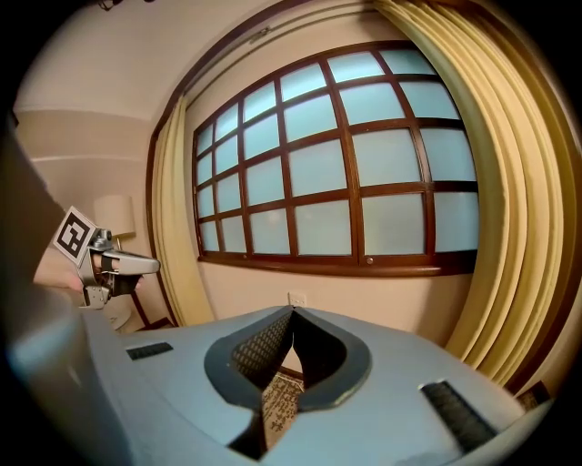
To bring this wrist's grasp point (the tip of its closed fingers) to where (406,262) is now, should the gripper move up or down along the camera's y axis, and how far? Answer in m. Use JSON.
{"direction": "down", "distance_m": 0.058}

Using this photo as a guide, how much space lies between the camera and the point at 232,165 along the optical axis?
29.96 inches

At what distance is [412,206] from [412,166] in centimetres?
15.0

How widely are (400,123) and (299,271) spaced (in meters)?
0.76

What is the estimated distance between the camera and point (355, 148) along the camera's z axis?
465 millimetres

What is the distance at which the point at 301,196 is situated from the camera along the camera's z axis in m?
0.59

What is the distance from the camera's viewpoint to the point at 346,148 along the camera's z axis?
47.6cm

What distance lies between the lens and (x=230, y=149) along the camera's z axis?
75.7 cm

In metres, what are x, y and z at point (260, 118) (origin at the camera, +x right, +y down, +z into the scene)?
(-0.181, -0.645, 0.633)

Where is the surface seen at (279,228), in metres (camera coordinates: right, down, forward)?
(-0.063, -0.021, 0.665)

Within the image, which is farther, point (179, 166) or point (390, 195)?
point (179, 166)

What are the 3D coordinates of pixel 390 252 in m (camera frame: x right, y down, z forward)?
(0.373, 0.074, 0.457)

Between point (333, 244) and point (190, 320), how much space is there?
1300 mm

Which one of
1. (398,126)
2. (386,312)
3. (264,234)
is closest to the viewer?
(398,126)

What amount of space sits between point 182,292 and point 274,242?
2.967ft

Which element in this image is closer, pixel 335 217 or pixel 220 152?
pixel 335 217

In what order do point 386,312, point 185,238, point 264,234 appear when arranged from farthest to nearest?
point 185,238 > point 264,234 > point 386,312

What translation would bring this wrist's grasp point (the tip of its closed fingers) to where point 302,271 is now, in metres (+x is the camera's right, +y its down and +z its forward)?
(0.051, 0.122, 0.504)

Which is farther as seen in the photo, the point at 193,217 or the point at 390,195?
the point at 193,217

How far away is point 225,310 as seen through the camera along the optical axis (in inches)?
39.01

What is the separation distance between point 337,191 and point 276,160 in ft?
1.10

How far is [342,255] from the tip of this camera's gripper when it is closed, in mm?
484

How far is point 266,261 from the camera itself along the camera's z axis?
71.6cm

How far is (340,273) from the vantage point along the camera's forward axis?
52.9cm

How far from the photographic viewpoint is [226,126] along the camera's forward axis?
75.3 cm

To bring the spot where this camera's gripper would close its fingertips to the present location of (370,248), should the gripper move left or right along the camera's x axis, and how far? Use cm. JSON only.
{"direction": "right", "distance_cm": 30.9}

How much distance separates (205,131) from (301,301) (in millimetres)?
1427
